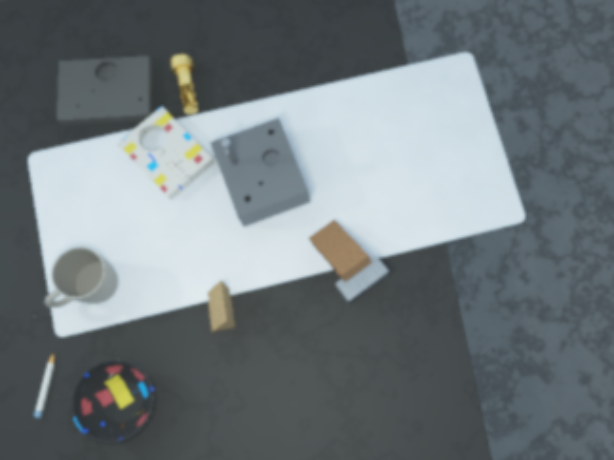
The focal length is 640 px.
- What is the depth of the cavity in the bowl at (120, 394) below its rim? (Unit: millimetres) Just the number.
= 35
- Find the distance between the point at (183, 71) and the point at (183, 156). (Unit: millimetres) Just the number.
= 135
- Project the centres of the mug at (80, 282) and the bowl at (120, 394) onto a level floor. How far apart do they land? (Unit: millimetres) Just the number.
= 173
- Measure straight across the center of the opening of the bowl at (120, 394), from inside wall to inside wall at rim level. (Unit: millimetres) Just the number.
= 104
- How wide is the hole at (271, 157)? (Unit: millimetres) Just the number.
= 26
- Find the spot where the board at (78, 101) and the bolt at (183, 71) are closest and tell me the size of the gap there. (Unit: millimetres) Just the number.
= 33
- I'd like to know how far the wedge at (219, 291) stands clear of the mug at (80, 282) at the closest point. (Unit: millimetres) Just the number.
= 125
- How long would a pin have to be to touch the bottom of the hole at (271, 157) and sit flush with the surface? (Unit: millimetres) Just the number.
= 11
